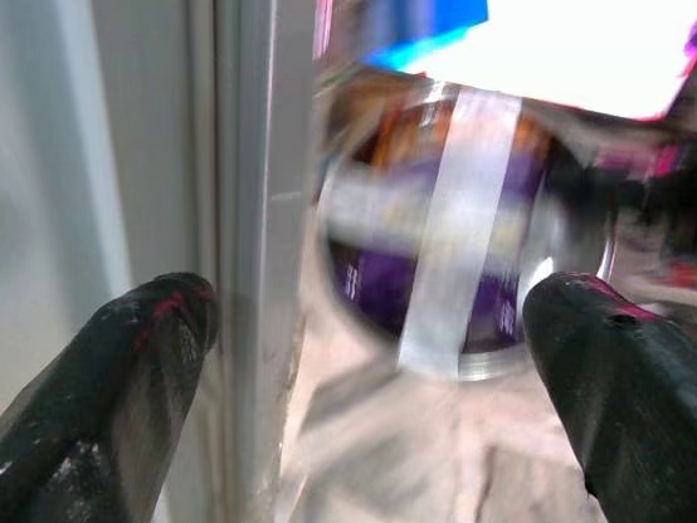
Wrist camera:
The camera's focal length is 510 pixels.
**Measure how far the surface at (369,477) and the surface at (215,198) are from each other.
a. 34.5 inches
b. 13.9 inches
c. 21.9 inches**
a

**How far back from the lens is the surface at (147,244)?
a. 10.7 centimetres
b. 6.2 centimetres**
a

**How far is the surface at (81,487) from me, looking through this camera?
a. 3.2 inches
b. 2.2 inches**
b

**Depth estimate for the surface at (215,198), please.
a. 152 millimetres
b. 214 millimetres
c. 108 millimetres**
c

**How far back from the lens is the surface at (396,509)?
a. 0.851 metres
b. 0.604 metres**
a

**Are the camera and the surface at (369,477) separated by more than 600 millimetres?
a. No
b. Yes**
b

